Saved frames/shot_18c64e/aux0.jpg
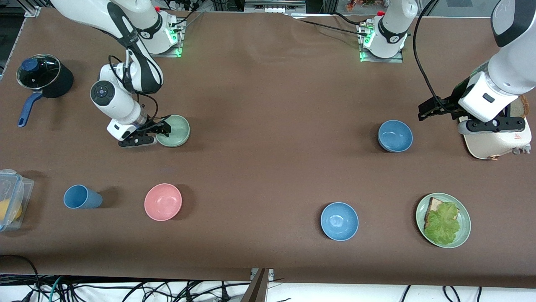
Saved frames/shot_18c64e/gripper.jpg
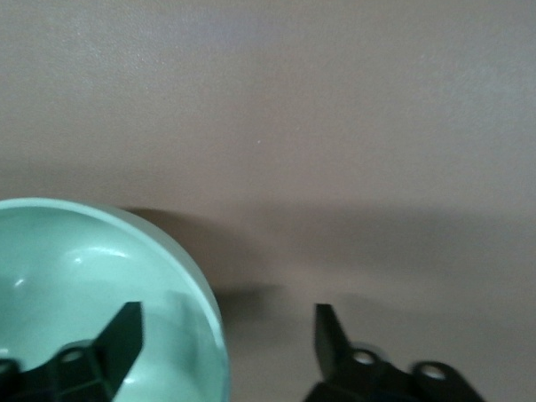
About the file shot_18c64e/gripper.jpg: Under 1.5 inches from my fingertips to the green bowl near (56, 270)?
No.
